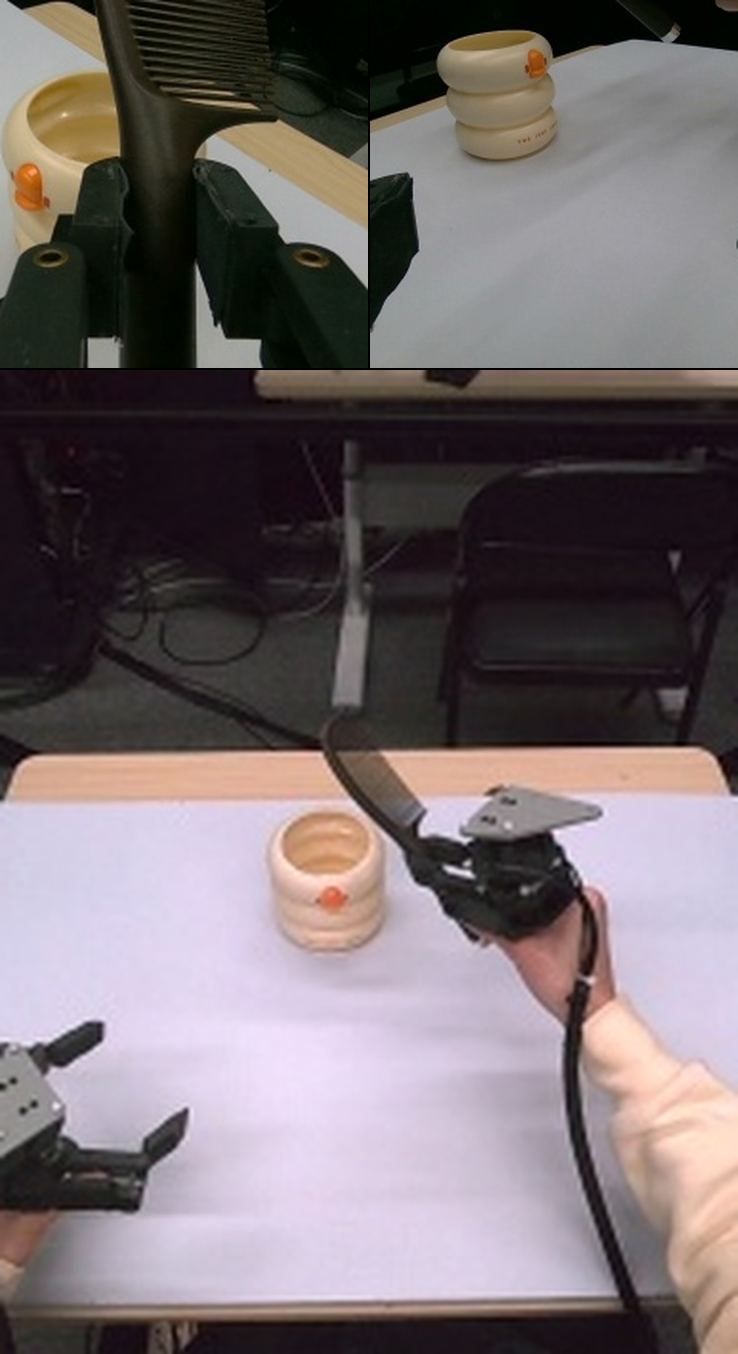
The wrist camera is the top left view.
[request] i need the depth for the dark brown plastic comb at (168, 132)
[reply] roughly 85 millimetres
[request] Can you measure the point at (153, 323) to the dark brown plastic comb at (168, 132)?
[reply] roughly 38 millimetres
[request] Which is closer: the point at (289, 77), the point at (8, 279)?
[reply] the point at (8, 279)
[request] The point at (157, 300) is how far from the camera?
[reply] roughly 84 millimetres
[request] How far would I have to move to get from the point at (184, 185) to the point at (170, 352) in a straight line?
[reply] roughly 33 millimetres
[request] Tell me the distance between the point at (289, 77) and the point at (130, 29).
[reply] roughly 1818 millimetres
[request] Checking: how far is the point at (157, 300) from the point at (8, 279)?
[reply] roughly 180 millimetres
